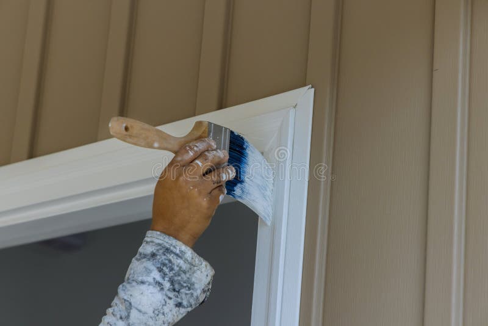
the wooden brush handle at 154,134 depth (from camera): 1.29 m.
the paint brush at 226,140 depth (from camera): 1.37 m.
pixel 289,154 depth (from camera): 1.47 m.
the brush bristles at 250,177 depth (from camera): 1.41 m.
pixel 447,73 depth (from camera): 1.35 m.
